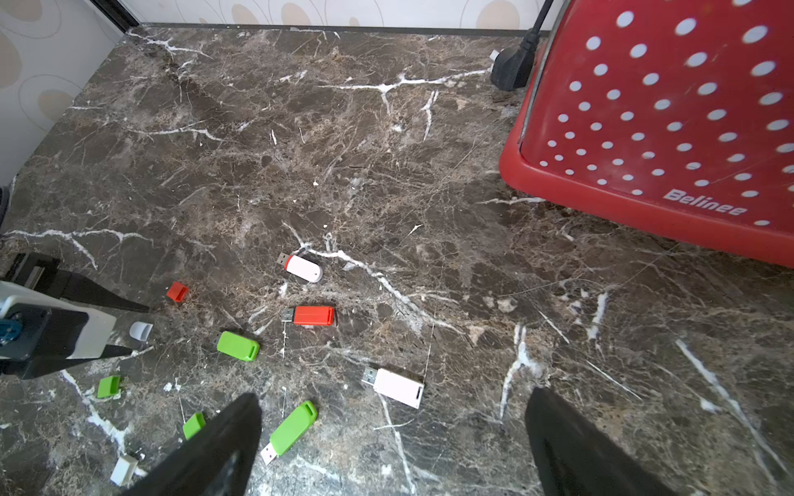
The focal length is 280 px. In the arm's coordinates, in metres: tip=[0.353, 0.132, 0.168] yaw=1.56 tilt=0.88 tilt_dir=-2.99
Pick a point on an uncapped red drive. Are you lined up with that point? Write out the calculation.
Uncapped red drive: at (313, 315)
Going straight down, the gripper lands at: (432, 385)
Offset right in the picture: about -0.112 m
Offset up in the picture: about 0.057 m
Picture right, in the arm's axes = (cos(yaw), sin(yaw)) = (cos(1.56), sin(1.56)) = (0.011, 1.000)
Picture up, in the arm's axes = (-sin(yaw), cos(yaw)) = (-1.000, 0.011)
Move = offset right * picture right + offset up * picture up = -0.112 * (0.011, 1.000) + 0.057 * (-1.000, 0.011) = (-0.058, -0.111) m
Goal = tip + move = (0.353, 0.132) + (-0.058, -0.111) = (0.295, 0.021) m
Distance to move = sqrt((-0.058)^2 + (-0.111)^2) = 0.125 m
Lined up (within 0.02 m)? 0.125 >= 0.02, so no
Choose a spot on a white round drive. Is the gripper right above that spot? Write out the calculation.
White round drive: at (304, 267)
Going straight down, the gripper lands at: (432, 385)
Offset right in the picture: about -0.127 m
Offset up in the picture: about 0.103 m
Picture right, in the arm's axes = (cos(yaw), sin(yaw)) = (cos(1.56), sin(1.56)) = (0.011, 1.000)
Picture up, in the arm's axes = (-sin(yaw), cos(yaw)) = (-1.000, 0.011)
Move = offset right * picture right + offset up * picture up = -0.127 * (0.011, 1.000) + 0.103 * (-1.000, 0.011) = (-0.104, -0.126) m
Goal = tip + move = (0.353, 0.132) + (-0.104, -0.126) = (0.249, 0.006) m
Distance to move = sqrt((-0.104)^2 + (-0.126)^2) = 0.163 m
Lined up (within 0.02 m)? 0.163 >= 0.02, so no
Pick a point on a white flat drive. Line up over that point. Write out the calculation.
White flat drive: at (398, 387)
Going straight down, the gripper lands at: (432, 385)
Offset right in the picture: about -0.028 m
Offset up in the picture: about -0.001 m
Picture right, in the arm's axes = (cos(yaw), sin(yaw)) = (cos(1.56), sin(1.56)) = (0.011, 1.000)
Picture up, in the arm's axes = (-sin(yaw), cos(yaw)) = (-1.000, 0.011)
Move = offset right * picture right + offset up * picture up = -0.028 * (0.011, 1.000) + (-0.001) * (-1.000, 0.011) = (0.001, -0.028) m
Goal = tip + move = (0.353, 0.132) + (0.001, -0.028) = (0.354, 0.104) m
Distance to move = sqrt(0.001^2 + (-0.028)^2) = 0.028 m
Lined up already (within 0.02 m)? 0.028 >= 0.02, so no
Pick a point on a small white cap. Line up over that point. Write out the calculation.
Small white cap: at (123, 470)
Going straight down, the gripper lands at: (432, 385)
Offset right in the picture: about -0.292 m
Offset up in the picture: about -0.072 m
Picture right, in the arm's axes = (cos(yaw), sin(yaw)) = (cos(1.56), sin(1.56)) = (0.011, 1.000)
Picture up, in the arm's axes = (-sin(yaw), cos(yaw)) = (-1.000, 0.011)
Move = offset right * picture right + offset up * picture up = -0.292 * (0.011, 1.000) + (-0.072) * (-1.000, 0.011) = (0.069, -0.293) m
Goal = tip + move = (0.353, 0.132) + (0.069, -0.293) = (0.422, -0.161) m
Distance to move = sqrt(0.069^2 + (-0.293)^2) = 0.301 m
Lined up already (within 0.02 m)? 0.301 >= 0.02, so no
